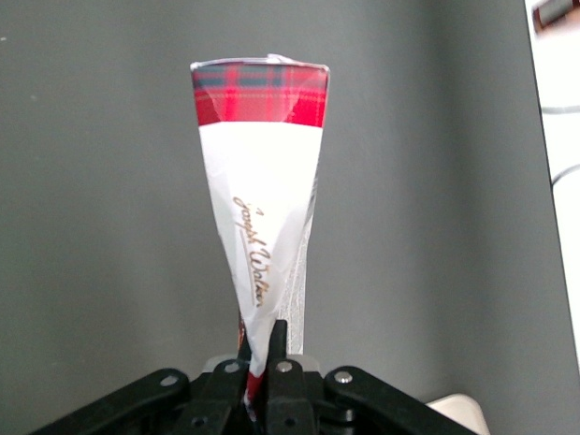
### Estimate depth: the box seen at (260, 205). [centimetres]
~11.9 centimetres

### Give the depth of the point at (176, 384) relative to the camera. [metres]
~0.106 metres

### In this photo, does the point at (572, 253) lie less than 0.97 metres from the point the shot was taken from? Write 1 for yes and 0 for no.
1

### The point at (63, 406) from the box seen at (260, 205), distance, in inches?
~24.8 inches

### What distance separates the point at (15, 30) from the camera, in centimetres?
~49.1 centimetres

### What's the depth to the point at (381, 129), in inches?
~19.7 inches

